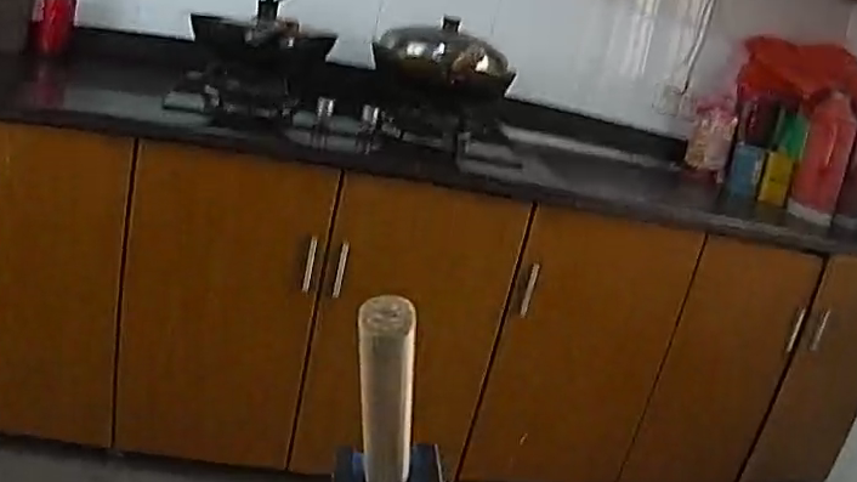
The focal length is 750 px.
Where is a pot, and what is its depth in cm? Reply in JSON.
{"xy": [453, 63], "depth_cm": 143.8}
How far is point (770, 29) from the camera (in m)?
1.901
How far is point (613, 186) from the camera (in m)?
1.519
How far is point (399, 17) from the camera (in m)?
1.749
